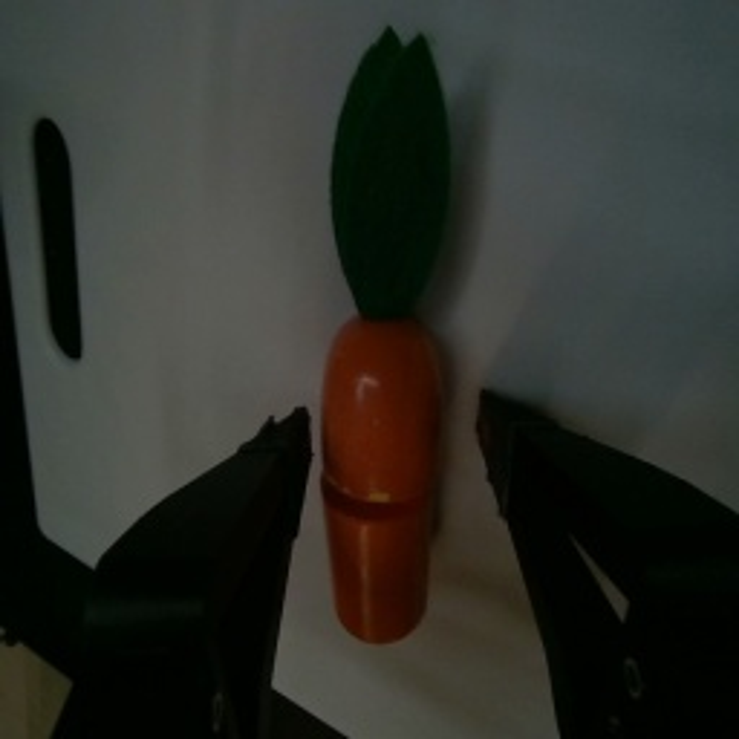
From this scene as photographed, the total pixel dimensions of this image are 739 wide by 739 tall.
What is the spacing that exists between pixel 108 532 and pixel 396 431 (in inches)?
7.74

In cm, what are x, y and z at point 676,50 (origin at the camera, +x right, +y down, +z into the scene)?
(7.2, -5.6, 10.7)

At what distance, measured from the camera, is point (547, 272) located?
12.9cm

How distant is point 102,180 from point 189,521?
149 millimetres

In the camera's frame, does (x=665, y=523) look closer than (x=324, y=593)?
Yes

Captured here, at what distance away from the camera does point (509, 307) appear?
0.14 metres

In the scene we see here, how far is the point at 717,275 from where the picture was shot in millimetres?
114

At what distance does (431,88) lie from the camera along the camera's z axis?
0.12 m

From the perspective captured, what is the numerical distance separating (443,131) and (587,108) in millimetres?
37

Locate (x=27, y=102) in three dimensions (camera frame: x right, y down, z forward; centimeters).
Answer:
(-14.6, -8.4, 19.0)

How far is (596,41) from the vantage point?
0.11 metres

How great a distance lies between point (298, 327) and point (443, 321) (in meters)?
0.05

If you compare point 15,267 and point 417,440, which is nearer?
point 417,440

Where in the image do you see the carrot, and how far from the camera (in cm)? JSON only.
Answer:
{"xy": [385, 492], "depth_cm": 13.4}

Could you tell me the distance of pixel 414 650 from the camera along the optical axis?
182 millimetres

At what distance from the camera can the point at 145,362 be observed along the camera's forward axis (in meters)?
0.20

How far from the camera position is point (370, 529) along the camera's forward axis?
0.442 feet

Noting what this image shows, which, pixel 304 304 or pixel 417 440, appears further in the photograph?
pixel 304 304
